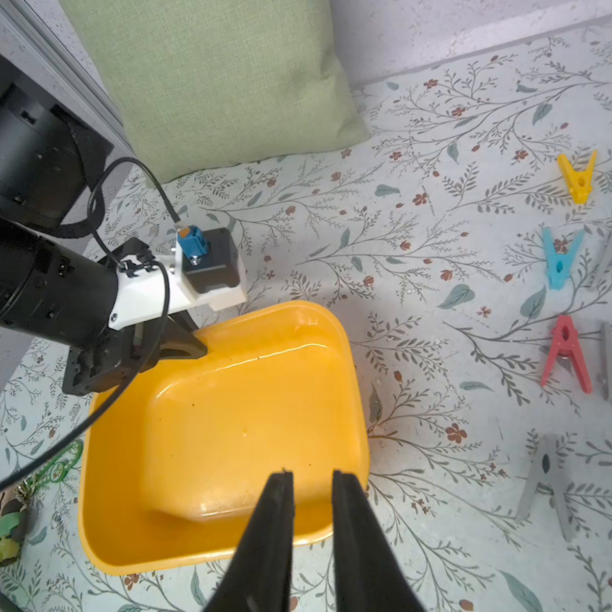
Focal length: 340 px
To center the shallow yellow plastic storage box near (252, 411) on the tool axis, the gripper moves 6.1 cm left and 15.8 cm down.
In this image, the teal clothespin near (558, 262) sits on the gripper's right.
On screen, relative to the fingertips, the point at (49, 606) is lower.
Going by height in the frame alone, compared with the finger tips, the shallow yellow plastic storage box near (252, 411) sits higher.
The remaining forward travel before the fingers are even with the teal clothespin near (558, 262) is 21.3 cm.
